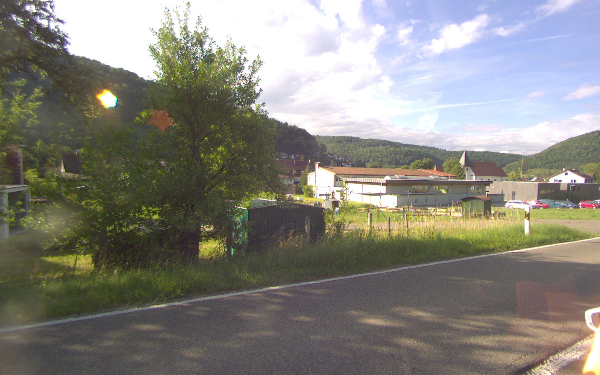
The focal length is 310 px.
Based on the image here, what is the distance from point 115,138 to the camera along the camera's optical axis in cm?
659

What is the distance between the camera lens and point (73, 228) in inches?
257

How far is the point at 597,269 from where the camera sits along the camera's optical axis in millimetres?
5994

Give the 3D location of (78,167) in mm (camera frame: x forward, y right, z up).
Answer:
(5676, -4135, 405)

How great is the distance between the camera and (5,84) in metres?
7.96

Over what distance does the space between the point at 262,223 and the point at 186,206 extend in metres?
3.35

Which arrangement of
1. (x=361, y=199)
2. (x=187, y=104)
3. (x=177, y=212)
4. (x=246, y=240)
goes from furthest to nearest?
(x=361, y=199)
(x=246, y=240)
(x=187, y=104)
(x=177, y=212)

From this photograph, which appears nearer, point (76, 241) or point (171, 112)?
point (171, 112)

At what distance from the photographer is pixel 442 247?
7382 millimetres

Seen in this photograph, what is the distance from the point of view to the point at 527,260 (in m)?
6.69

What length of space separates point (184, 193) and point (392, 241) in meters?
4.57

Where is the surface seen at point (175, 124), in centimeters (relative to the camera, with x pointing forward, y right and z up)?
(610, -252, 123)

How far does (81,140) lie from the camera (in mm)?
6914

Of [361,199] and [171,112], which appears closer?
[171,112]

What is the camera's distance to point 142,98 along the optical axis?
542cm

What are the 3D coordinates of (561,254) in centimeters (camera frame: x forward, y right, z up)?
(742, 624, -150)

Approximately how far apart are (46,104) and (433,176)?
244 feet

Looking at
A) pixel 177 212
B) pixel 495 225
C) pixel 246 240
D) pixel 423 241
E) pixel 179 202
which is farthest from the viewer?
pixel 495 225

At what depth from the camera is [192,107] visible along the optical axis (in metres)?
6.06

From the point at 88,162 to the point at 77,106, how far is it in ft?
5.28

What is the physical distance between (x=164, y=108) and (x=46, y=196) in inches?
109

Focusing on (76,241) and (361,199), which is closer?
(76,241)

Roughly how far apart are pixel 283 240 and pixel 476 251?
15.9 feet
